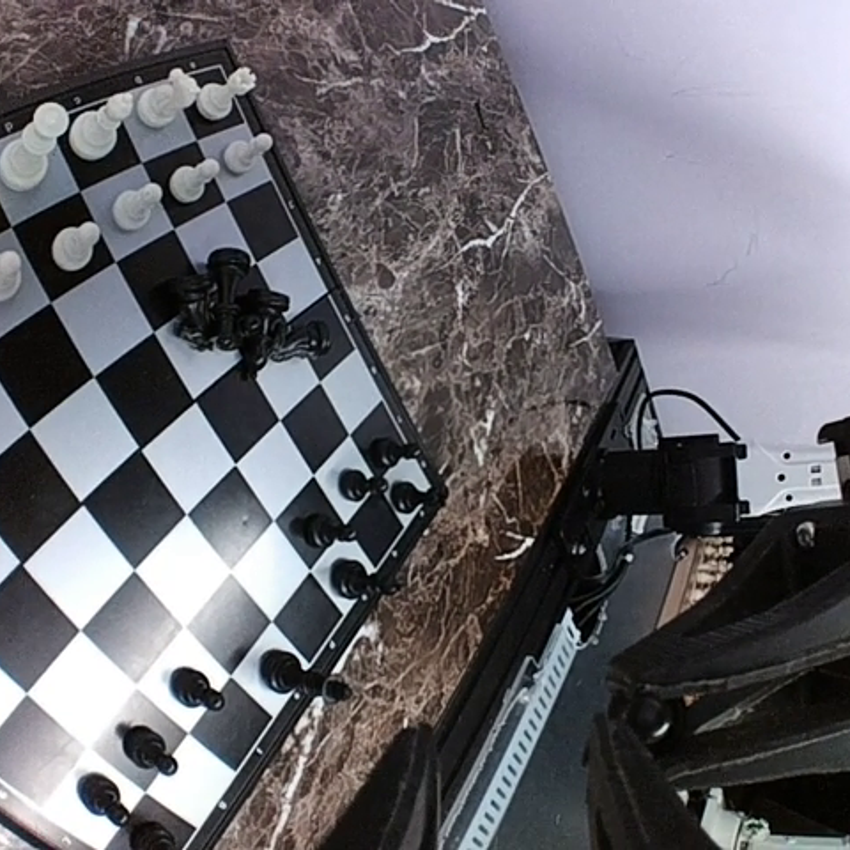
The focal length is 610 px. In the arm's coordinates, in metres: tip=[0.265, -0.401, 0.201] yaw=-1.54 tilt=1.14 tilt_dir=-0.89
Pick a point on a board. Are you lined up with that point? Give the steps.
Board: at (135, 486)
Going straight down, the gripper lands at: (104, 625)
Offset right in the image ≈ 0.012 m
Offset up in the image ≈ 0.051 m
Image right, in the arm's axes = (cos(yaw), sin(yaw)) = (cos(-1.54), sin(-1.54)) = (0.031, -1.000)
Image up, in the arm's axes = (-sin(yaw), cos(yaw)) = (1.000, 0.031)
Move = offset right × image right + offset up × image up = 0.012 × (0.031, -1.000) + 0.051 × (1.000, 0.031) = (0.051, -0.010) m
New position = tip + move = (0.265, -0.401) + (0.051, -0.010) = (0.316, -0.411) m
Length of the move = √(0.051² + (-0.010)²) = 0.052 m
Lined up (within 0.02 m)? 0.052 ≥ 0.02, so no
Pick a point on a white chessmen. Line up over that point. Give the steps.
White chessmen: at (96, 128)
Going straight down, the gripper lands at: (104, 625)
Offset right in the image ≈ -0.035 m
Offset up in the image ≈ 0.176 m
Image right, in the arm's axes = (cos(yaw), sin(yaw)) = (cos(-1.54), sin(-1.54)) = (0.031, -1.000)
Image up, in the arm's axes = (-sin(yaw), cos(yaw)) = (1.000, 0.031)
Move = offset right × image right + offset up × image up = -0.035 × (0.031, -1.000) + 0.176 × (1.000, 0.031) = (0.175, 0.040) m
New position = tip + move = (0.265, -0.401) + (0.175, 0.040) = (0.440, -0.361) m
Length of the move = √(0.175² + 0.040²) = 0.180 m
Lined up before the move (within 0.02 m)? 0.180 ≥ 0.02, so no
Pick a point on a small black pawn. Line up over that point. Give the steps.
Small black pawn: at (100, 795)
Going straight down, the gripper lands at: (104, 625)
Offset right in the image ≈ -0.012 m
Offset up in the image ≈ -0.064 m
Image right, in the arm's axes = (cos(yaw), sin(yaw)) = (cos(-1.54), sin(-1.54)) = (0.031, -1.000)
Image up, in the arm's axes = (-sin(yaw), cos(yaw)) = (1.000, 0.031)
Move = offset right × image right + offset up × image up = -0.012 × (0.031, -1.000) + (-0.064) × (1.000, 0.031) = (-0.064, 0.010) m
New position = tip + move = (0.265, -0.401) + (-0.064, 0.010) = (0.201, -0.391) m
Length of the move = √((-0.064)² + 0.010²) = 0.065 m
Lined up before the move (within 0.02 m)? 0.065 ≥ 0.02, so no
